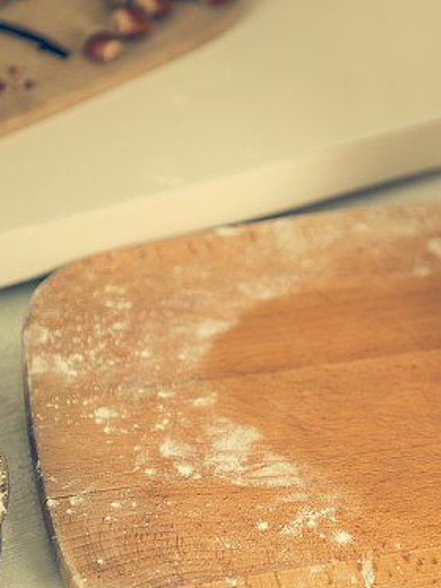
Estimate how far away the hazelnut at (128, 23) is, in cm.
131.5
